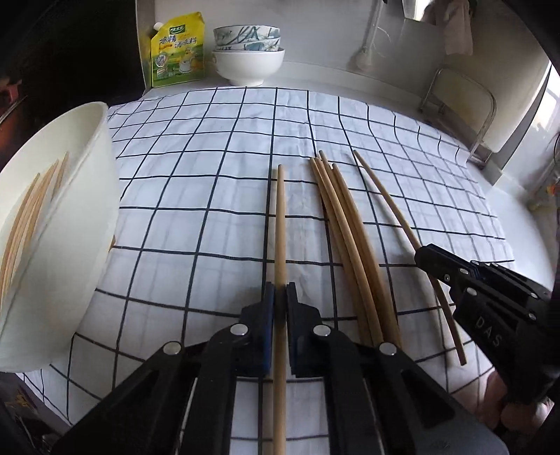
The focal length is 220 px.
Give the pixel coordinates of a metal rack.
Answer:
[461,104]

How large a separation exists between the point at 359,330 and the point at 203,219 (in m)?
0.14

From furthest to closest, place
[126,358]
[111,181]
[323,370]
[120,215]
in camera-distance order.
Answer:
[120,215] > [111,181] > [126,358] > [323,370]

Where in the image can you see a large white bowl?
(70, 224)

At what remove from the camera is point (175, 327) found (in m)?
0.11

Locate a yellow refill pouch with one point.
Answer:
(176, 48)

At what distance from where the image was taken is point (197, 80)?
13.60 inches

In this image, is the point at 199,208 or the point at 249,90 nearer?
the point at 199,208

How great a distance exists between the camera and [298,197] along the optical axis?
0.576ft

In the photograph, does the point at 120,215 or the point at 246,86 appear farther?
the point at 246,86

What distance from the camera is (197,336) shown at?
0.11m

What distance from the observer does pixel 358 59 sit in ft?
1.07

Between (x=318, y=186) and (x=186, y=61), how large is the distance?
413mm

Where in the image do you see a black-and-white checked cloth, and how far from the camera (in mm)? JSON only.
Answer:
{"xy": [209, 182], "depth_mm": 175}

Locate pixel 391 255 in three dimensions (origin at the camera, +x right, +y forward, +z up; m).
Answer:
(0.089, 0.155, -0.016)

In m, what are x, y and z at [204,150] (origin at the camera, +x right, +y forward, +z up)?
(-0.077, 0.200, 0.087)

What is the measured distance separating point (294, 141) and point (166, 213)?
153 millimetres

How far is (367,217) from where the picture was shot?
173 mm

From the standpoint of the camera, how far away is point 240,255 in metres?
0.14

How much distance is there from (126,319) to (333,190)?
186mm

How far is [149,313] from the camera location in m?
0.11
